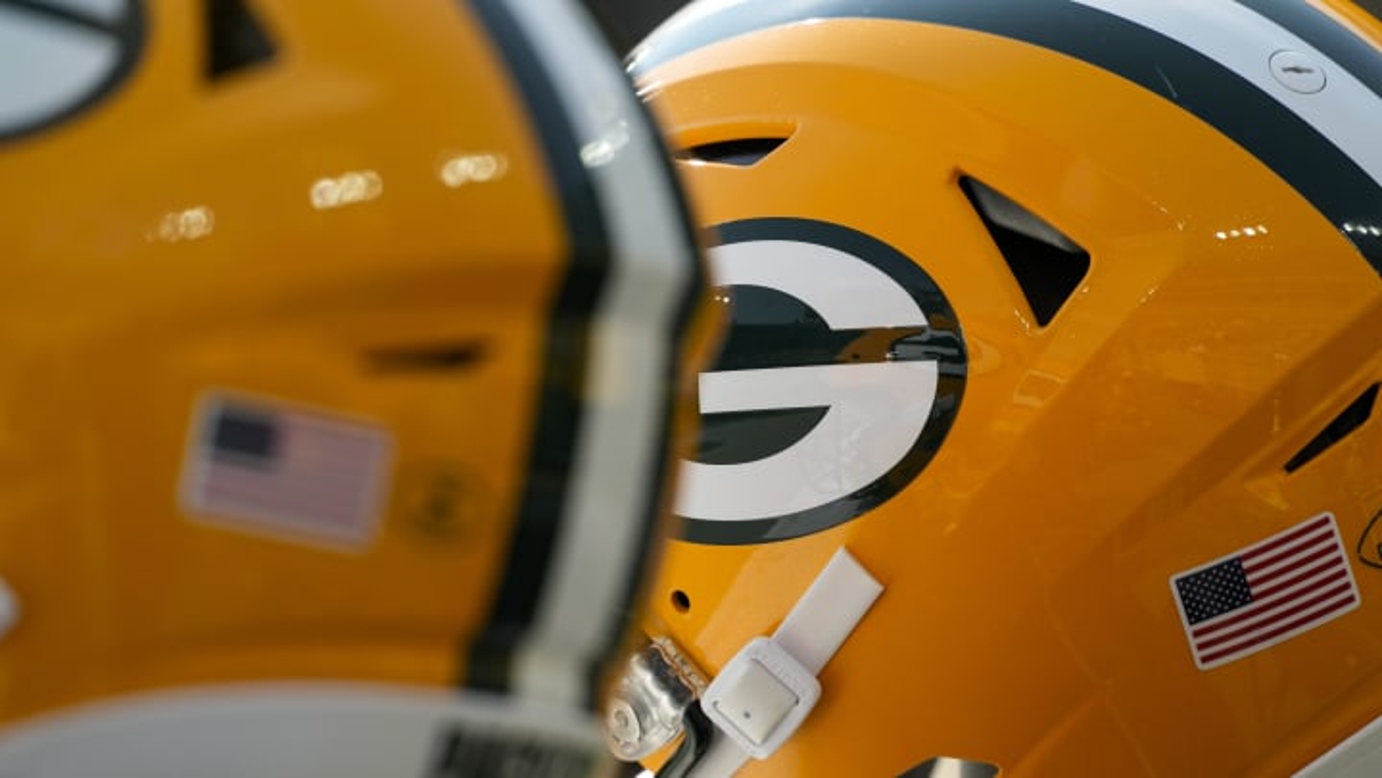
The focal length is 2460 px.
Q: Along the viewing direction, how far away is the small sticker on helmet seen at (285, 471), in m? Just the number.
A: 0.646
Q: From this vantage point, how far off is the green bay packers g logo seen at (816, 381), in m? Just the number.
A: 0.915
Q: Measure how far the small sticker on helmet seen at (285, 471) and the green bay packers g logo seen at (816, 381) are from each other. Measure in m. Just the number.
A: 0.310
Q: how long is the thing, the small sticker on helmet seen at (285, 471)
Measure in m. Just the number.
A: 0.053
